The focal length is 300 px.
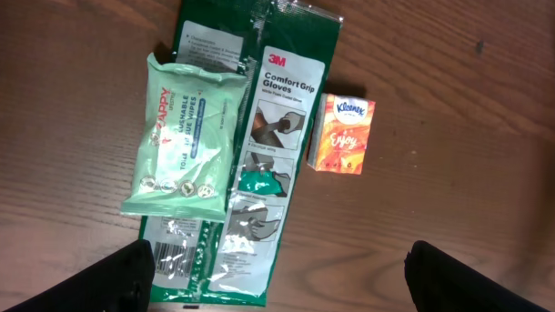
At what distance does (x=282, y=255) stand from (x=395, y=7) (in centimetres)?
28.2

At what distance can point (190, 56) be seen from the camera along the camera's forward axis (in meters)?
0.242

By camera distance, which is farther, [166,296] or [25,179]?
[166,296]

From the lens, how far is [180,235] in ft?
0.886

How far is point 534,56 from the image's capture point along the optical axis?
1.178 feet

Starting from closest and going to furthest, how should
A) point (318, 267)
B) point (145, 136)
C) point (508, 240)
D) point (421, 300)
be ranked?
point (421, 300)
point (145, 136)
point (318, 267)
point (508, 240)

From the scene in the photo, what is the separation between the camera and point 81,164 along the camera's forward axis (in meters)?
0.247

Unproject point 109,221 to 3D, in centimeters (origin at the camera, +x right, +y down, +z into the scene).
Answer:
(-15.0, 5.9, 26.4)

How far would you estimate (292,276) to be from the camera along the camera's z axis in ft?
1.094

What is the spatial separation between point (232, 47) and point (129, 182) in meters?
0.148

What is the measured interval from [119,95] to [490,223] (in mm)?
478

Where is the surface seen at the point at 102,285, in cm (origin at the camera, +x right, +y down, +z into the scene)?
(-4.3, 3.2, 7.2)

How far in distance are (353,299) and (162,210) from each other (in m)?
0.262

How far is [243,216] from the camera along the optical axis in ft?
0.918

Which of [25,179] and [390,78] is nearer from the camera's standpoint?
[25,179]

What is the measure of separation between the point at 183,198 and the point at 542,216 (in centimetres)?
51.0

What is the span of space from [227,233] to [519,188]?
405mm

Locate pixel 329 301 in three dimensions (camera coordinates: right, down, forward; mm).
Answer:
(63, 176, 357)

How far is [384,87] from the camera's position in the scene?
31.0cm

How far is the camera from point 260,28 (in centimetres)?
25.0

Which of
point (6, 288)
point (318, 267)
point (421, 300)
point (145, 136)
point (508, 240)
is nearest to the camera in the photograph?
point (421, 300)

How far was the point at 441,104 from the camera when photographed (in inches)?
13.21

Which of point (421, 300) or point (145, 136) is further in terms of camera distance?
point (145, 136)
